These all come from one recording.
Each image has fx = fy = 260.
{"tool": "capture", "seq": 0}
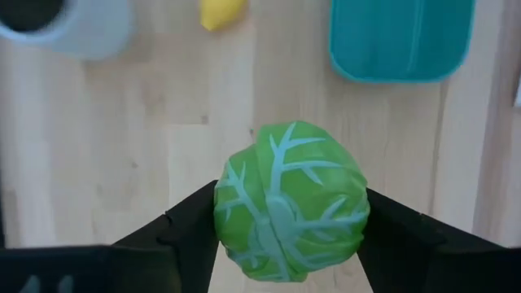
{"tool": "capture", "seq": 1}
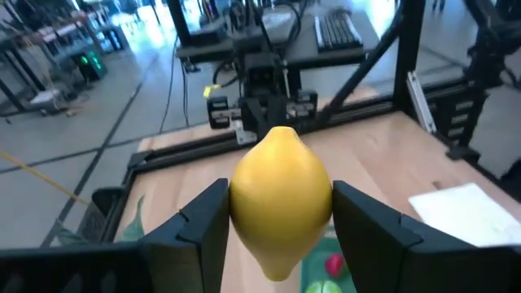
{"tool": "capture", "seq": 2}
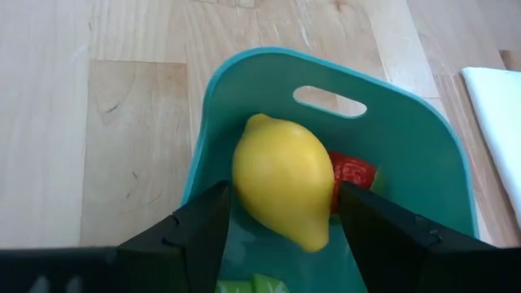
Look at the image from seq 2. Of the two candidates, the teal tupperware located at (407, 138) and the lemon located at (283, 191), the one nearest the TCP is the lemon.
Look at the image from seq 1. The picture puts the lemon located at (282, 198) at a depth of nine centimetres.
